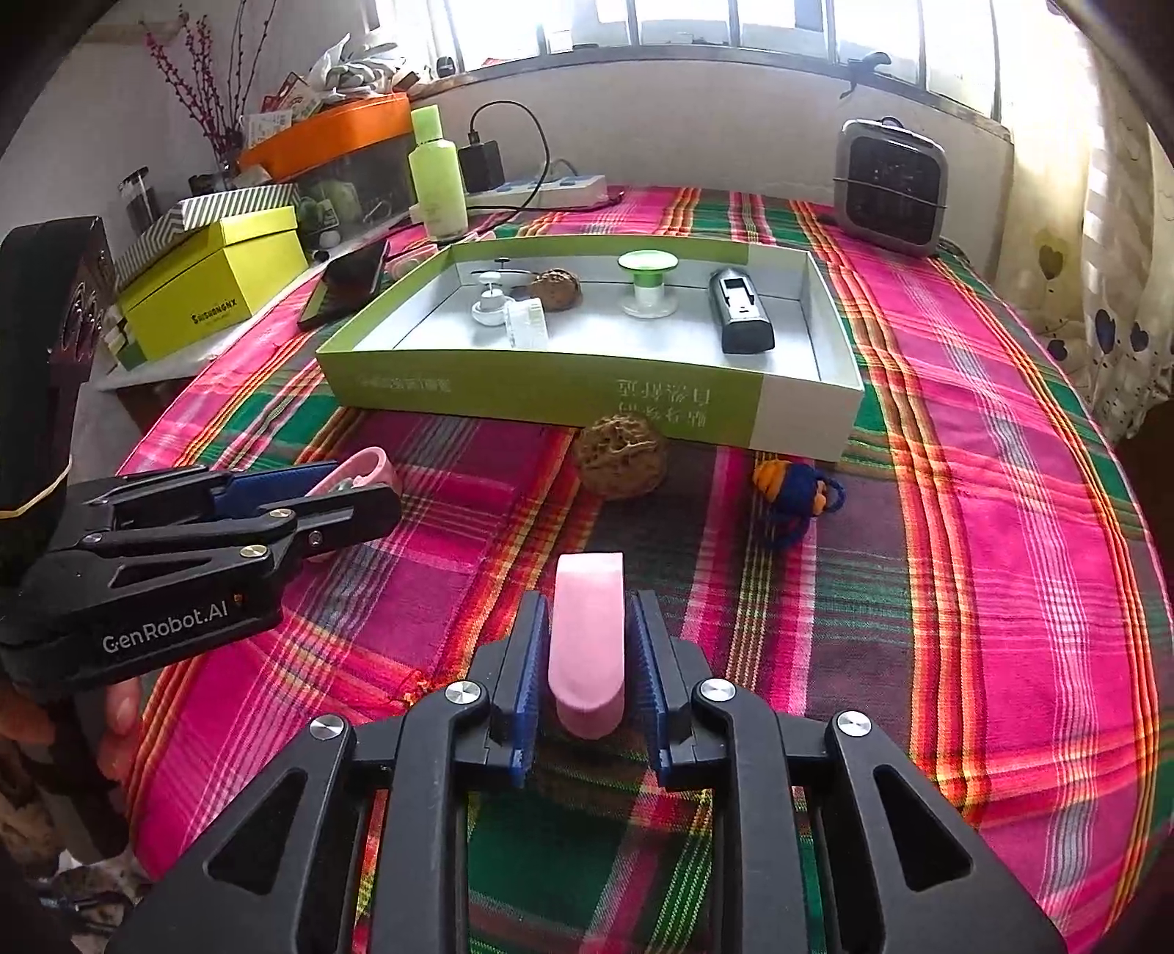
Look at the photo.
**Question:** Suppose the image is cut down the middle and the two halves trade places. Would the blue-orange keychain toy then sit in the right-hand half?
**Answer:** no

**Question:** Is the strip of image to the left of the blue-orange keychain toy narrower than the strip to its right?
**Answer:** no

